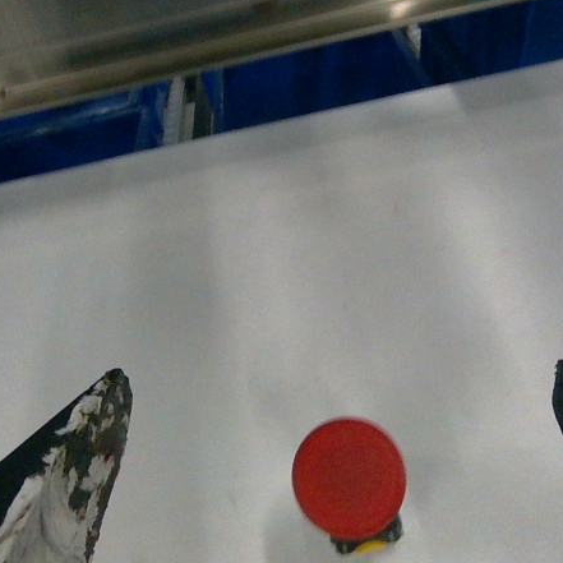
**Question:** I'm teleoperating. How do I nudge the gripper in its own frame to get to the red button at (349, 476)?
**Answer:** 8 mm to the right, 76 mm down, 37 mm forward

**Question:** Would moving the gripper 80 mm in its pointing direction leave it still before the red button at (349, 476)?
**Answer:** no

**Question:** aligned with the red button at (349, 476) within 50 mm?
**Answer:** no

